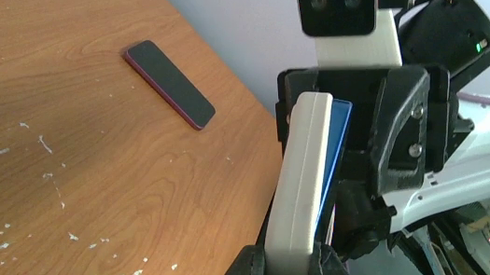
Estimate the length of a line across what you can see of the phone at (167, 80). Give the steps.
Actual span ≈ 14.5 cm
Edges: (134, 47), (208, 121)
Span in the image = √((208 − 134)² + (121 − 47)²) = 105 px
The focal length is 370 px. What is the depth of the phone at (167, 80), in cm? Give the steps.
Depth = focal length × actual span ÷ span in the image = 370 × 14.5 ÷ 105 = 51.1 cm
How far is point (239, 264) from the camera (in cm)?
7.9
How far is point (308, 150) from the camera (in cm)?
10.8
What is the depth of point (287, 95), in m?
0.195
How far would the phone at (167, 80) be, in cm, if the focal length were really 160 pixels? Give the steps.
Depth = focal length × actual span ÷ span in the image = 160 × 14.5 ÷ 105 = 22.1 cm
